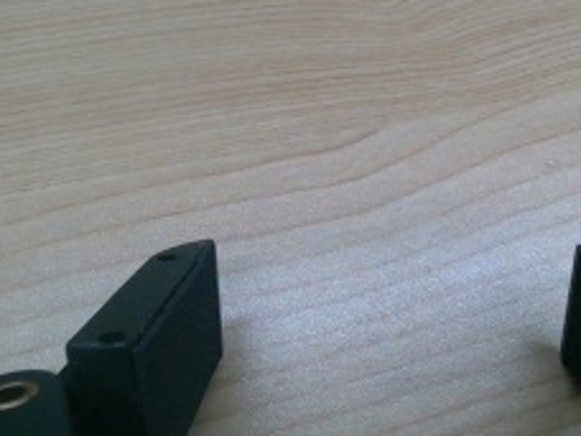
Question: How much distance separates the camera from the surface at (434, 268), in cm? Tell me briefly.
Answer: Looks like 11.8 centimetres.

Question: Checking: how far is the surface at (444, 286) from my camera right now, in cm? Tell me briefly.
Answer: The depth is 11.6 centimetres.

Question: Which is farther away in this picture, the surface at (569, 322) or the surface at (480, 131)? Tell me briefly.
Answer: The surface at (480, 131) is more distant.

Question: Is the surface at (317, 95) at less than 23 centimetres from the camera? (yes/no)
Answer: yes

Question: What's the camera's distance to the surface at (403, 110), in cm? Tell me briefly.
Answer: About 14.1 centimetres from the camera.

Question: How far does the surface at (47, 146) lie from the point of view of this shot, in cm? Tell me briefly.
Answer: I'd estimate 14.1 centimetres.

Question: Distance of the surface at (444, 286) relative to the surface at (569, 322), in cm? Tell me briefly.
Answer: About 2.7 centimetres, straight-line.

